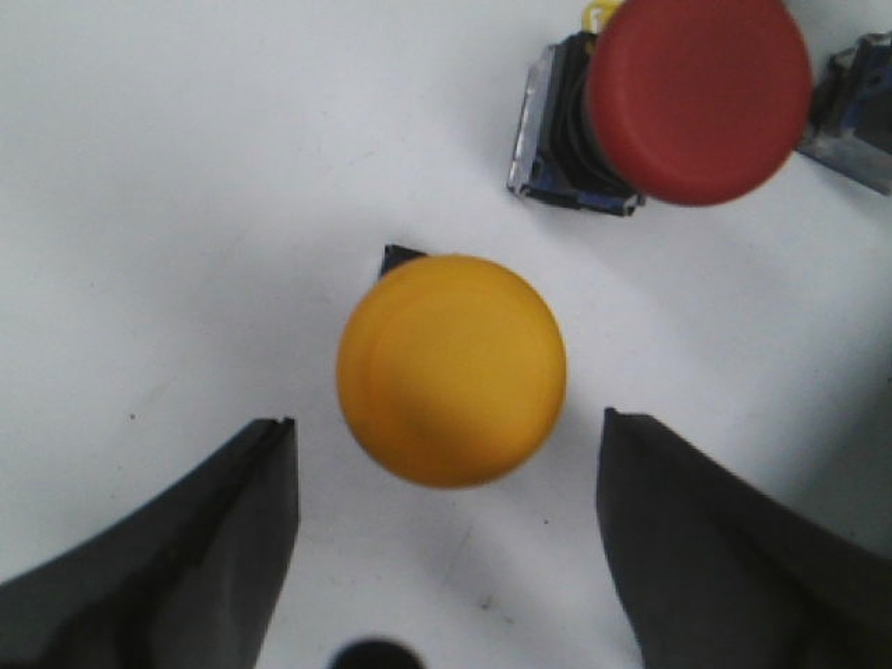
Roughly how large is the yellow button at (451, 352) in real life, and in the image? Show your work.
Actual span ≈ 3.8 cm
Endpoints: (451, 255), (451, 487)
Apparent span = 487 − 255 = 232 px
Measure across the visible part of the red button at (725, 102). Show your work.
Actual span ≈ 3.7 cm
Endpoints: (587, 102), (809, 102)
Apparent span = 809 − 587 = 222 px
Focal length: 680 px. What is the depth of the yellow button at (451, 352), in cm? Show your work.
Distance = focal length × actual span / apparent span = 680 × 3.8 / 232 = 11.1 cm
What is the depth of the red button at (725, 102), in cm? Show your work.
Distance = focal length × actual span / apparent span = 680 × 3.7 / 222 = 11.3 cm
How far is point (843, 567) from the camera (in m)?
0.071
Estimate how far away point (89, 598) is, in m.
0.064
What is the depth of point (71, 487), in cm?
17.6
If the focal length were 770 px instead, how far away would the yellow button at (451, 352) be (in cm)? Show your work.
Distance = focal length × actual span / apparent span = 770 × 3.8 / 232 = 12.6 cm
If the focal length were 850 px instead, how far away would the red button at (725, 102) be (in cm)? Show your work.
Distance = focal length × actual span / apparent span = 850 × 3.7 / 222 = 14.2 cm
